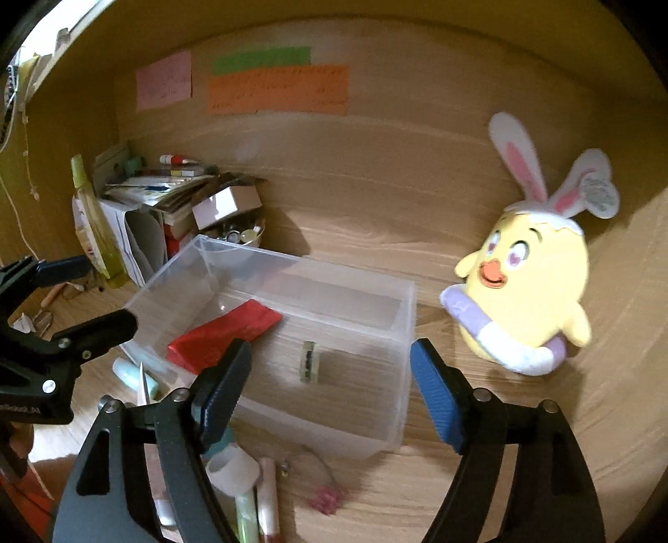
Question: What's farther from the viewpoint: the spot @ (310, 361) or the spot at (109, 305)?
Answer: The spot at (109, 305)

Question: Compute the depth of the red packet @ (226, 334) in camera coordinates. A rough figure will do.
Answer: 25 centimetres

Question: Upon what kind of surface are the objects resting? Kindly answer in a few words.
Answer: A light wooden surface

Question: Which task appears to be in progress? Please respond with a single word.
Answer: Sorting

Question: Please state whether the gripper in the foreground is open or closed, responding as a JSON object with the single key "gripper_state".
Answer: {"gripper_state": "open"}

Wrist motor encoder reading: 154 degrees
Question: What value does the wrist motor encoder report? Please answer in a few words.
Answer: 154 degrees

